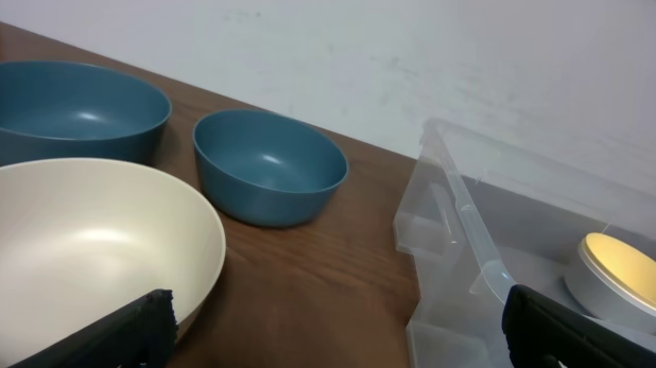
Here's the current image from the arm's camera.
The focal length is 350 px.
Q1. What distance is the point at (417,312) from the camera at?
A1. Around 296 mm.

Q2. Is the point at (75,136) out past 500 mm from the camera?
A2. No.

Q3. ok so the point at (15,55) and the point at (138,121), which one is further away from the camera in this shot
A3. The point at (15,55).

